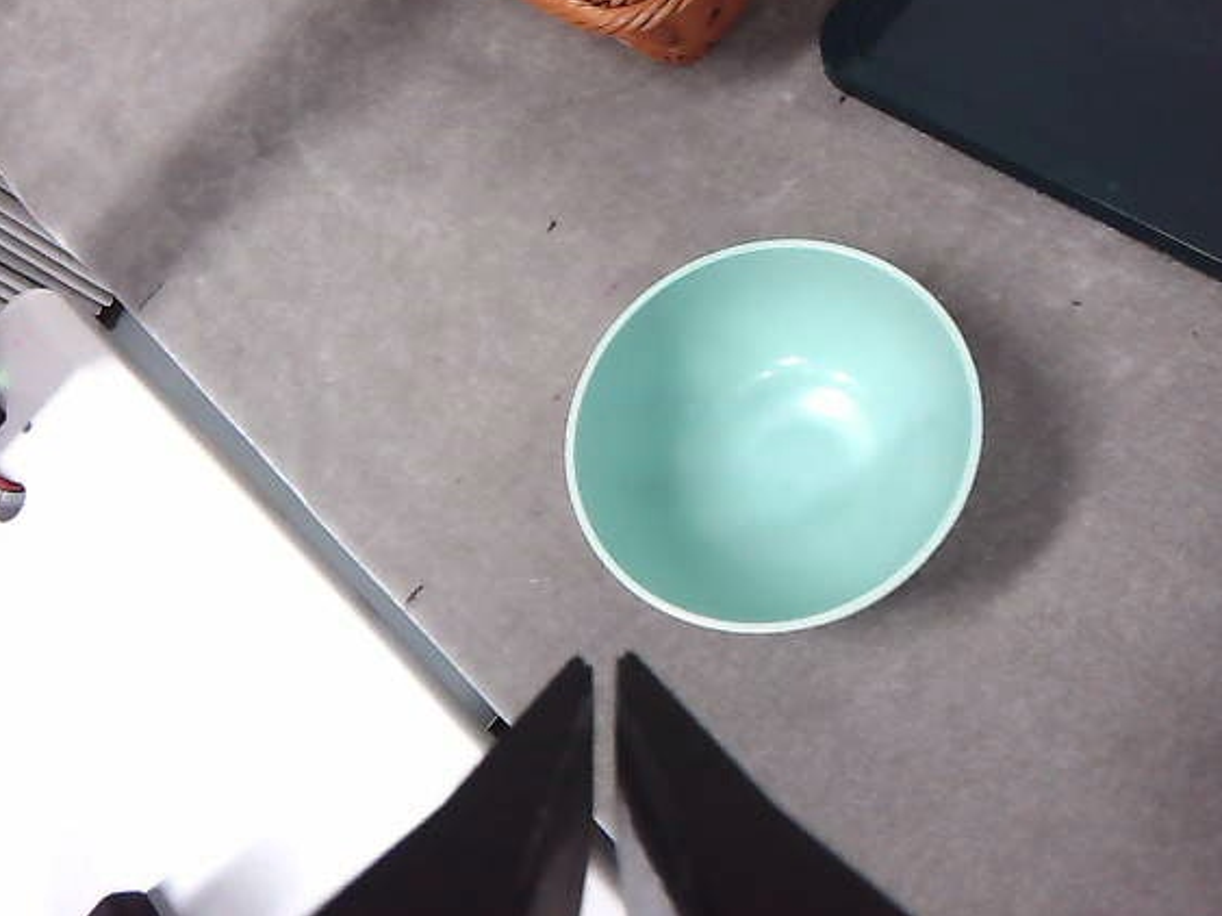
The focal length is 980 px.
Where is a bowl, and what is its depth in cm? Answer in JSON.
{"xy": [775, 430], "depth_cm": 33.4}
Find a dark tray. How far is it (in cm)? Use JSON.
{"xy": [1103, 77], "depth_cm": 33.2}
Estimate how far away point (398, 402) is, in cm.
40.0
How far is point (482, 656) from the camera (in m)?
0.349
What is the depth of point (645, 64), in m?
0.411
